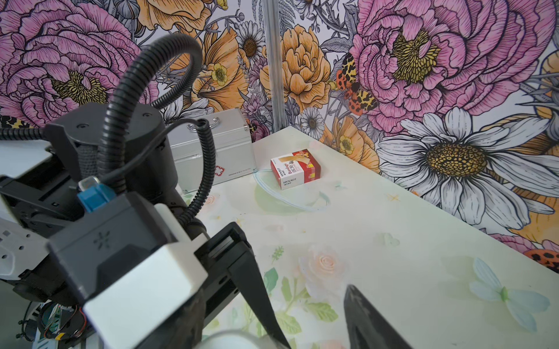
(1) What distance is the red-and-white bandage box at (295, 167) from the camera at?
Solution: Its depth is about 597 mm.
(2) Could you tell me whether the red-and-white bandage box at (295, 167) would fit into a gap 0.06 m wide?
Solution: No.
